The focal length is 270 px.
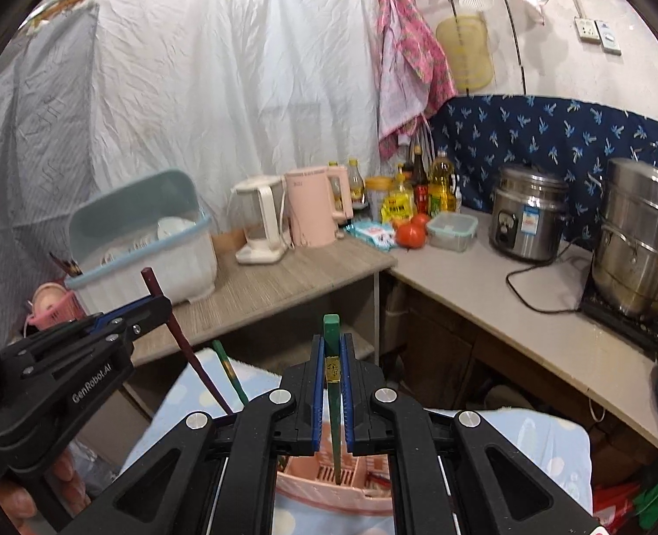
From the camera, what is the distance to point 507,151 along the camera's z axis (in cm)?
79.8

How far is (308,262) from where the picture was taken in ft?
2.397

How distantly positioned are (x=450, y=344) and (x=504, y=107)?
2.886 ft

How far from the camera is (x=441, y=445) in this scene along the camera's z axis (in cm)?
5.9

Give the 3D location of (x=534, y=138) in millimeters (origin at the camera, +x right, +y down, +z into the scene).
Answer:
(718, -467, 664)

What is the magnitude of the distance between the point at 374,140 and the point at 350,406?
1080mm

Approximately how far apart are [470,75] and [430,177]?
1.894 feet

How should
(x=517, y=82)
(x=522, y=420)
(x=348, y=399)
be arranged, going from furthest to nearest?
(x=517, y=82) → (x=522, y=420) → (x=348, y=399)

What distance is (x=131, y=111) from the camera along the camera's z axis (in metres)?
0.522

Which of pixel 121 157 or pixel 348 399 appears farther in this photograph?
pixel 121 157

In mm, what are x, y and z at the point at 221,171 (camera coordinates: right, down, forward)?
(-335, -302, 761)

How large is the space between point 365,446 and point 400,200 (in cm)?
87.9

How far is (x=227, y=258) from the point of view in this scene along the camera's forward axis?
0.811m

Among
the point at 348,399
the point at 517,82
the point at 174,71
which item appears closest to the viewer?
the point at 348,399

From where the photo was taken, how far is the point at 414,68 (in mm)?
820

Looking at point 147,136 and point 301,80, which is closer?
point 147,136

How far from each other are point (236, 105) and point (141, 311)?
30.37 inches

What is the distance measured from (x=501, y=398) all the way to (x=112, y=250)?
1336mm

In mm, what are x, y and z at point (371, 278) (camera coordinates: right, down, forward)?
(120, 31, 759)

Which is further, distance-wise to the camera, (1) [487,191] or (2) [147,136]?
(1) [487,191]

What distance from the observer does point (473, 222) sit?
0.766 m

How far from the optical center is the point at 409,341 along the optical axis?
0.934 m

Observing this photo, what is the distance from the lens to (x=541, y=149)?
2.167 ft
